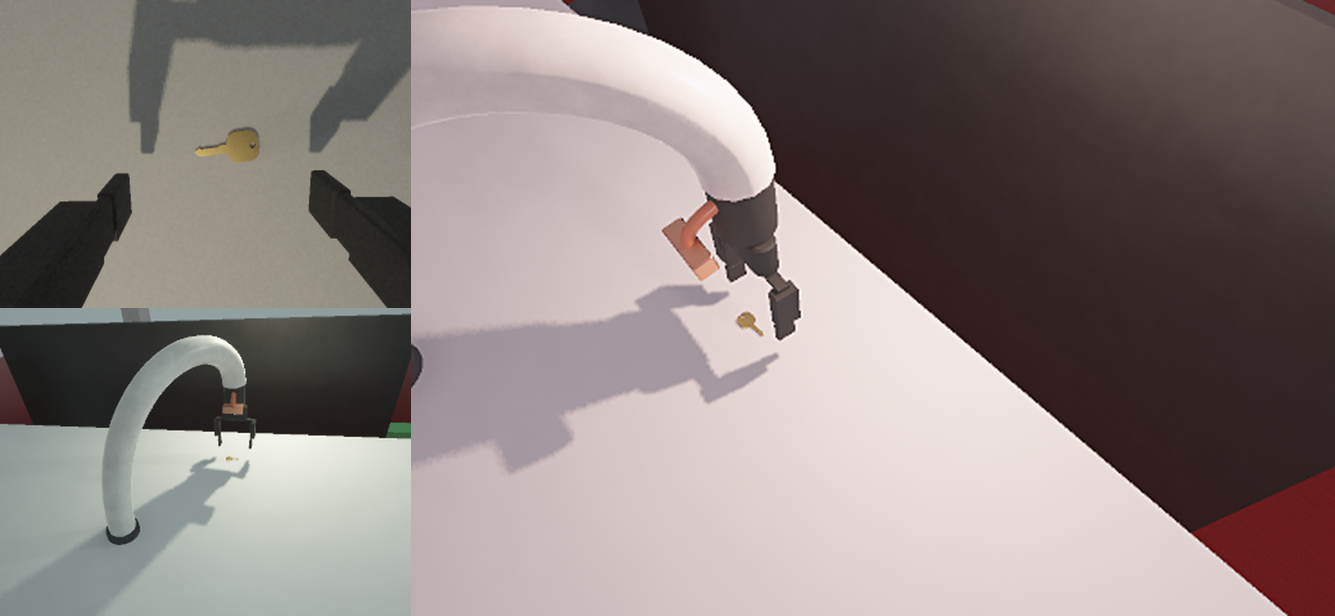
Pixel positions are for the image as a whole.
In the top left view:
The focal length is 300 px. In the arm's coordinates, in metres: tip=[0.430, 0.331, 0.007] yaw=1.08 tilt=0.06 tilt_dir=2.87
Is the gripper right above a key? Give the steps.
Key: pixel (235, 147)
Going straight down, the gripper lands at: (216, 171)
Offset right in the picture ≈ 0.013 m
Offset up in the picture ≈ 0.017 m
Picture right, in the arm's axes = (cos(yaw), sin(yaw)) = (cos(1.08), sin(1.08)) = (0.471, 0.882)
Picture up, in the arm's axes = (-sin(yaw), cos(yaw)) = (-0.882, 0.471)
Move = offset right × picture right + offset up × picture up = 0.013 × (0.471, 0.882) + 0.017 × (-0.882, 0.471) = (-0.009, 0.019) m
Goal = tip + move = (0.430, 0.331) + (-0.009, 0.019) = (0.421, 0.350) m
Length of the move = √((-0.009)² + 0.019²) = 0.021 m
Lined up (within 0.02 m)? 0.021 ≥ 0.02, so no
